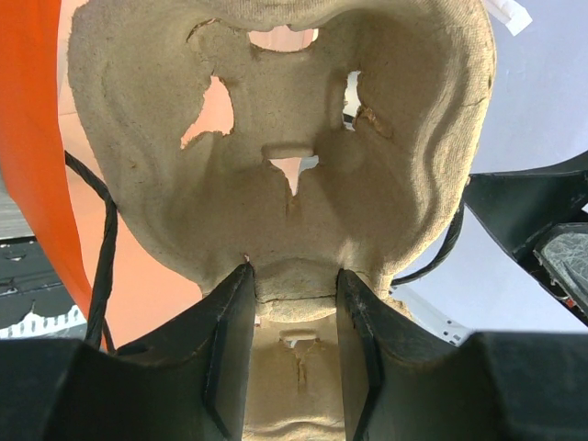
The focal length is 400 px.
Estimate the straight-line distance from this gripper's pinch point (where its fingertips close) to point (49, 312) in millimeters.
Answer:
426

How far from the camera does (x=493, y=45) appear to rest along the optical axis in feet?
0.309

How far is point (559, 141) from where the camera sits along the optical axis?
2.194 feet

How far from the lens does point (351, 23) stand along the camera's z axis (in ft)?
0.391

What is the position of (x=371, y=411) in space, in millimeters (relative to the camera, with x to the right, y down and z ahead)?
(15, 36, 74)

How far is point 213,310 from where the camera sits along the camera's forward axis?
9.5 cm

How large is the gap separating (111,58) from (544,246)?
0.166m

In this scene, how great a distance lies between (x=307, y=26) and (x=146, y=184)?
0.064 metres

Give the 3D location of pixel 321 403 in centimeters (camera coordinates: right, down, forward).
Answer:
(1.0, 7.0, 15.0)

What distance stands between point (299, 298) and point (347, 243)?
27mm

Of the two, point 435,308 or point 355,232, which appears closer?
point 355,232

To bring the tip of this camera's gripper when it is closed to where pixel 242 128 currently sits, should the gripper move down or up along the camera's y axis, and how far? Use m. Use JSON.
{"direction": "up", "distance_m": 0.052}

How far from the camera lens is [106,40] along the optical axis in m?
0.095

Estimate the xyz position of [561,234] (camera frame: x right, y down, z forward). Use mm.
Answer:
(107, 6, 156)

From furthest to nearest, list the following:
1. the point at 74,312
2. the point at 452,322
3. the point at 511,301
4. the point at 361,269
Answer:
the point at 452,322 → the point at 511,301 → the point at 74,312 → the point at 361,269

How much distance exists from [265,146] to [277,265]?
0.044m

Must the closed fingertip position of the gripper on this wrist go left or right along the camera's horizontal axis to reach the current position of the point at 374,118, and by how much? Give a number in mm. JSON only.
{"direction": "right", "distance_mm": 26}

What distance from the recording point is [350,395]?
0.334 feet

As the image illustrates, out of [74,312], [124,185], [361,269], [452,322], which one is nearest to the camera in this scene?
[124,185]

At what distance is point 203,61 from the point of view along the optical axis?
0.125m

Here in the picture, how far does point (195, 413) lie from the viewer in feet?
0.211

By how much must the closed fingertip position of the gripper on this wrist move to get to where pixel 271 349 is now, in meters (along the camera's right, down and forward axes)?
(-0.009, 0.033, 0.009)

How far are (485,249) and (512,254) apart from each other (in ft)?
1.930

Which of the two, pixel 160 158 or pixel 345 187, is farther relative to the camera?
pixel 345 187

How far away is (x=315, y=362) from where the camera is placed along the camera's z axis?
0.157 metres

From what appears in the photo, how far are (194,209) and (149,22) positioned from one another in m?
0.060

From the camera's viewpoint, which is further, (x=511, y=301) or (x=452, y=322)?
(x=452, y=322)
